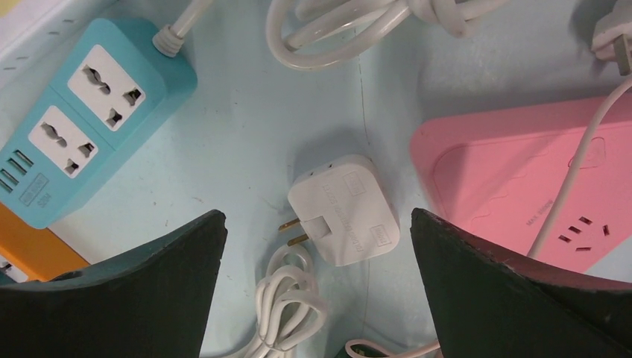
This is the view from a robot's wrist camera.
From the viewpoint of someone facing the lens, which side is the white plug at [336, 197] on when compared to the pink power strip, right or left?
1. left
2. right
2
If the pink power strip slid into the white plug, which way would the white plug get knocked from the camera's view, left or right?
1. right
2. left
2
